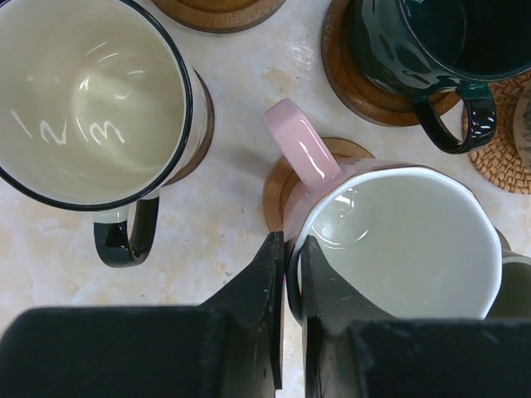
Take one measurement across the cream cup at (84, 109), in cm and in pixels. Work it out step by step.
Real size ~ 8.8 cm
Opposite edges: (18, 190), (157, 22)
Apparent size = sqrt((157 - 18)**2 + (190 - 22)**2) = 218 px
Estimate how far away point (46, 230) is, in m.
0.236
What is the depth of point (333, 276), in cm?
9.8
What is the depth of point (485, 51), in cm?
20.8
